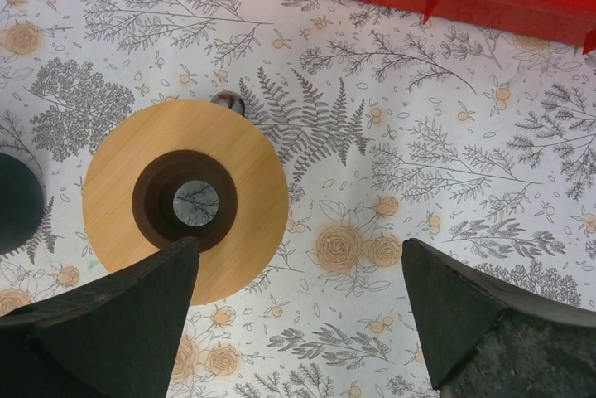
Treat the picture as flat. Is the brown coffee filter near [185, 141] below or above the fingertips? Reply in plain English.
In the picture, the brown coffee filter near [185, 141] is above the fingertips.
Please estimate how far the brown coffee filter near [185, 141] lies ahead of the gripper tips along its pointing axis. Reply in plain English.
About 7.9 cm, forward only.
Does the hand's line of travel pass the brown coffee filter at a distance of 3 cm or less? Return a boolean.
false
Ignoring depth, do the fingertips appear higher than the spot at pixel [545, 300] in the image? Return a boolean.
True.
